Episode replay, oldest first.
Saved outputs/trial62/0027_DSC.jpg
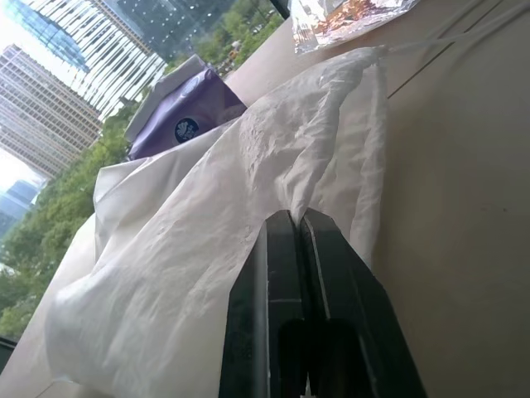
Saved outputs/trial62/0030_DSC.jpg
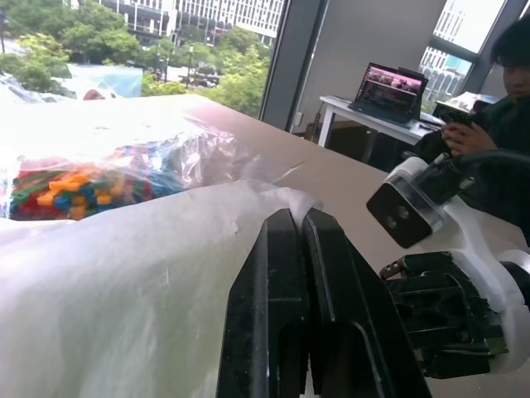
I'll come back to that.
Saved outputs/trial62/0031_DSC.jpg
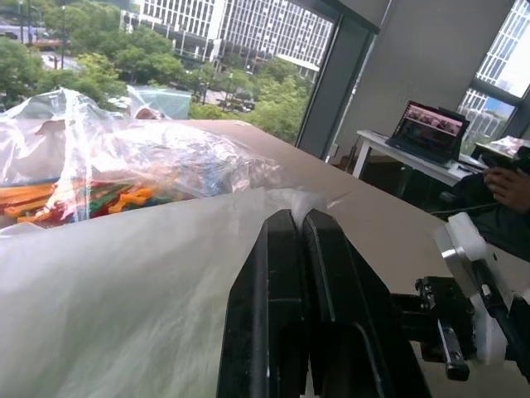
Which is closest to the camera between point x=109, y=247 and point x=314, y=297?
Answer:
Point x=314, y=297
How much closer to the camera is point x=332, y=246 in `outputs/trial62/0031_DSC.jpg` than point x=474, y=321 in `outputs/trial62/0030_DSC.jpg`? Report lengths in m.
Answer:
0.072 metres
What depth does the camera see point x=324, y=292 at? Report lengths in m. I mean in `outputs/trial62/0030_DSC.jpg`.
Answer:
About 0.062 metres
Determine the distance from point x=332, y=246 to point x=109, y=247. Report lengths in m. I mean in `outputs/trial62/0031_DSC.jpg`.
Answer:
About 0.059 metres
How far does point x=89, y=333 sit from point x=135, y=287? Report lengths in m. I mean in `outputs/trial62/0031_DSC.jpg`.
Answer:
About 0.014 metres
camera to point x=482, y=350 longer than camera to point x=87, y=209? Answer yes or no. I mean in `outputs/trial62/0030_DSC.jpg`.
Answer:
No
